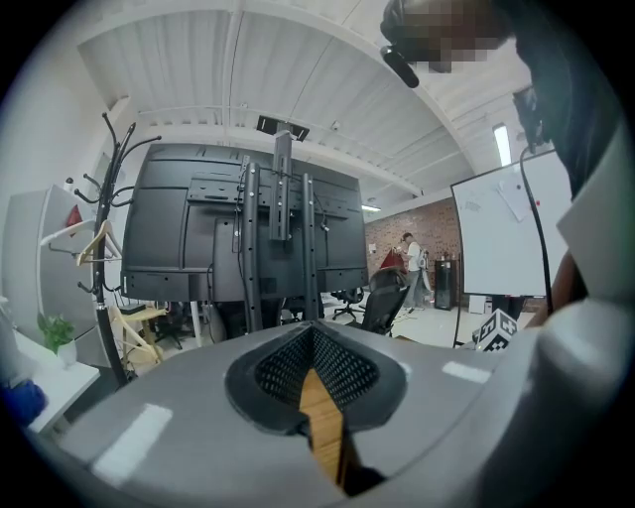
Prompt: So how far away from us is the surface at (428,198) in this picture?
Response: Close to 3136 mm.

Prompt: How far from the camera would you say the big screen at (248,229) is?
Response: Approximately 441 mm.

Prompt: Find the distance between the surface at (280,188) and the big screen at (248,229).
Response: Estimated: 220 mm.

